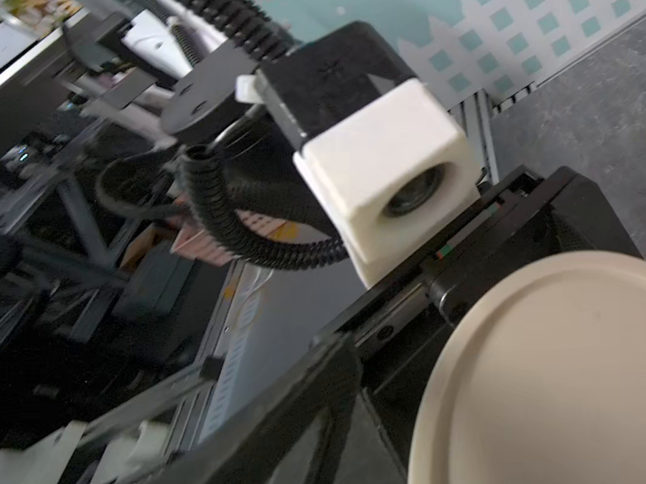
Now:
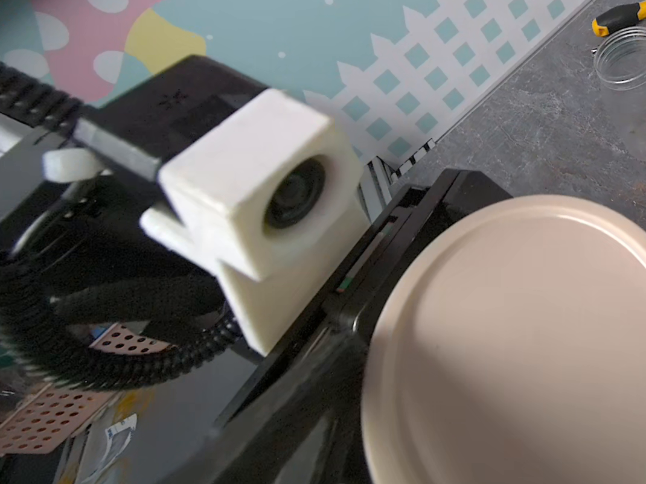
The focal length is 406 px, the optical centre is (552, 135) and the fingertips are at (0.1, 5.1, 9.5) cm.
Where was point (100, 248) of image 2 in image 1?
[273, 148]
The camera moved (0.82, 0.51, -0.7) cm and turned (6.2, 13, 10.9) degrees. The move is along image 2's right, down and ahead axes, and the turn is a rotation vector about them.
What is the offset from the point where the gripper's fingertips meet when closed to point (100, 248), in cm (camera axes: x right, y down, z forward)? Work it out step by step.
Same point in image 1: (273, 148)
Lens distortion: small, but non-square pixels can throw off triangulation
Depth ~ 13.8 cm
Right of the camera ~ -15.4 cm
Down from the camera ~ 3.6 cm
From the fingertips = (right, down, depth) - fingertips = (-15.4, 3.6, 13.8) - (0.1, 5.1, 9.5) = (-15.5, -1.5, 4.3) cm
Between the fingers? no
